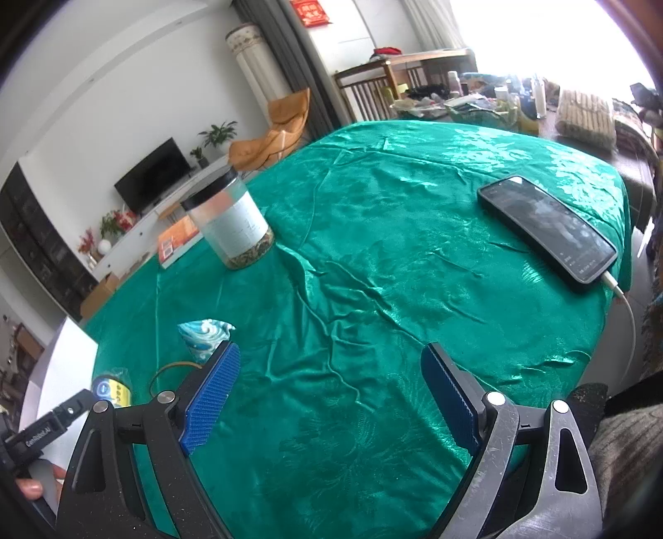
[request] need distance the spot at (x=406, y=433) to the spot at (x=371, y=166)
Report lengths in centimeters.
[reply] 38.2 cm
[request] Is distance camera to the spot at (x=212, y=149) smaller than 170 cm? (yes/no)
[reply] no
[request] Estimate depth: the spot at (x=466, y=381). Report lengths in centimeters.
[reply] 7.6 cm
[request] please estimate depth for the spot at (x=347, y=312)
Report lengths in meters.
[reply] 0.203 m
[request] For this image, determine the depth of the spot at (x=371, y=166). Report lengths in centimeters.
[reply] 39.0 cm
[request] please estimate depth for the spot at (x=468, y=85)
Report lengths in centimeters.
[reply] 67.6 cm
